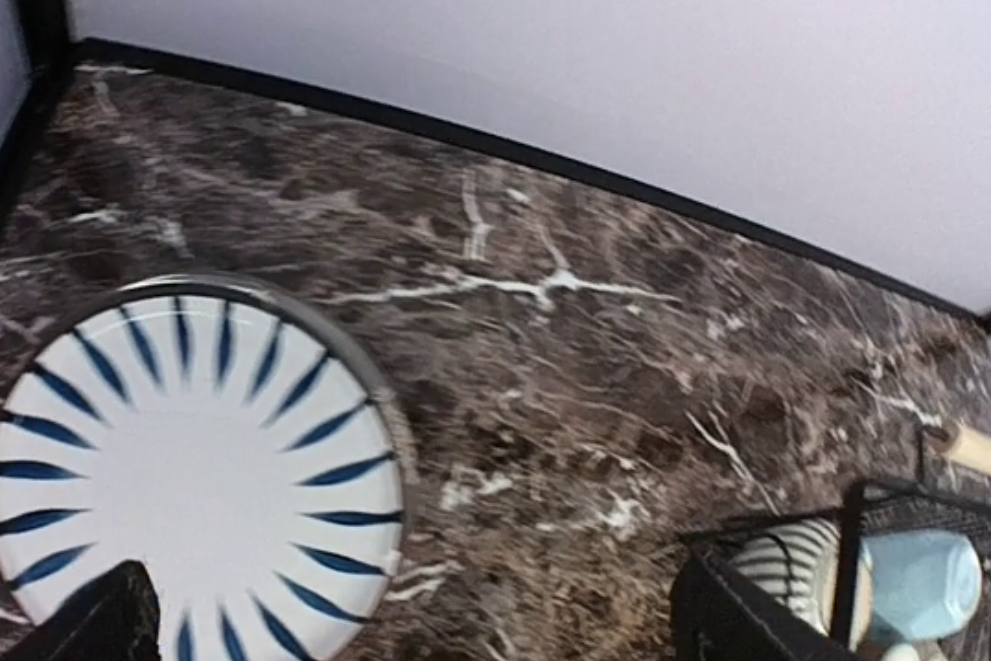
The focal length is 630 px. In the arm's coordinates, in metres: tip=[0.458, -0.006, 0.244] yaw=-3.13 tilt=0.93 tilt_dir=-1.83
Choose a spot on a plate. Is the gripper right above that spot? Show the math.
Plate: at (194, 431)
Going straight down, the gripper lands at: (266, 568)
Gap right in the image: about -0.038 m
Gap up in the image: about 0.064 m
Image right, in the arm's axes = (cos(yaw), sin(yaw)) = (cos(-3.13), sin(-3.13)) = (-1.000, -0.012)
Image up, in the arm's axes = (-sin(yaw), cos(yaw)) = (0.012, -1.000)
Move = gap right * image right + gap up * image up = -0.038 * (-1.000, -0.012) + 0.064 * (0.012, -1.000) = (0.039, -0.064) m
New position = tip + move = (0.458, -0.006) + (0.039, -0.064) = (0.497, -0.070) m
Distance to move = sqrt(0.039^2 + (-0.064)^2) = 0.075 m
Lined up (within 0.02 m)? 0.075 >= 0.02, so no
